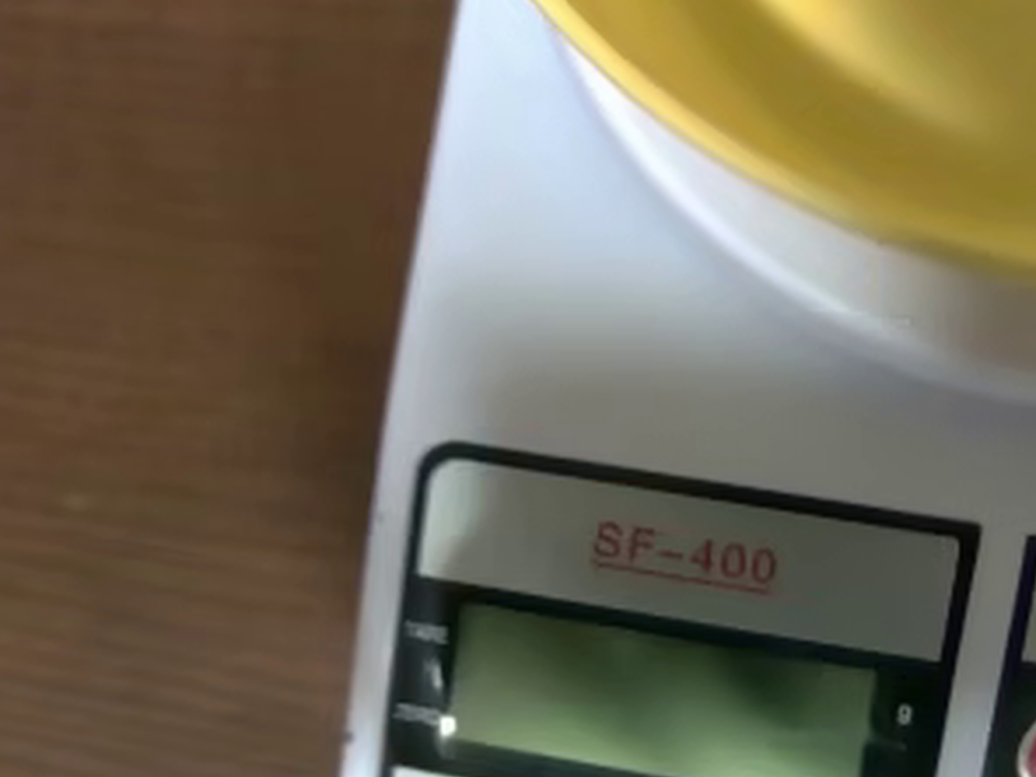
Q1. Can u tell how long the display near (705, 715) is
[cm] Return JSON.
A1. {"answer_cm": 5.1}

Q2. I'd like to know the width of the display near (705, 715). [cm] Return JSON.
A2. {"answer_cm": 1.8}

